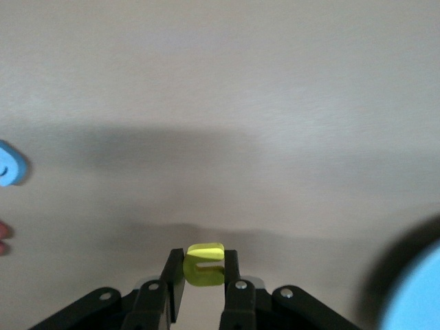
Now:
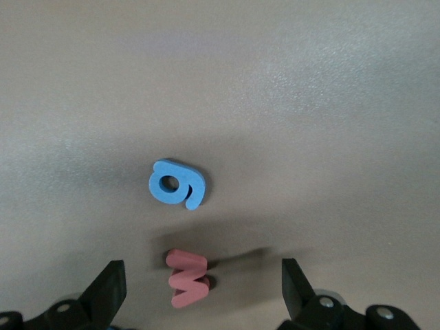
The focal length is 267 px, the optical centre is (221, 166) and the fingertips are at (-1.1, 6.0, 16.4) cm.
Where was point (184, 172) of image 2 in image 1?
[5, 155]
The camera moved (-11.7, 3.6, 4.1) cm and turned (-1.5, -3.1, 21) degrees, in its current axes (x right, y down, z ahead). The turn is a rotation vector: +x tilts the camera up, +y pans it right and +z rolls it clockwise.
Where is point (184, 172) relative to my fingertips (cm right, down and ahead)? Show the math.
Same point in image 1: (5, 155)
Lens distortion: small
With the camera's turn undone = (5, 155) rotated by (1.5, 3.1, -21) degrees = (37, 221)
Shift in x = 37 − 184 = -147 px
Pixels from centre = 37 − 221 = -184 px
Depth = (focal length × move right − pixels from centre × move ahead) ÷ shift = (267 × (-11.7) − (-184) × 4.1) ÷ (-147) = (-3123.9 − (-754.4)) ÷ (-147) = -2369.5 ÷ (-147) = 16.1 cm
Right of the camera = (x − centre x) × depth ÷ focal length = (184 − 221) × 16.1 ÷ 267 = -2.2 cm
Down from the camera = (y − centre y) × depth ÷ focal length = (172 − 166) × 16.1 ÷ 267 = 0.4 cm
From the fingertips = (right, down, depth) − fingertips = (-2.2, 0.4, 16.1) − (-1.1, 6.0, 16.4) = (-1.1, -5.6, -0.3) cm
Between the fingers? no
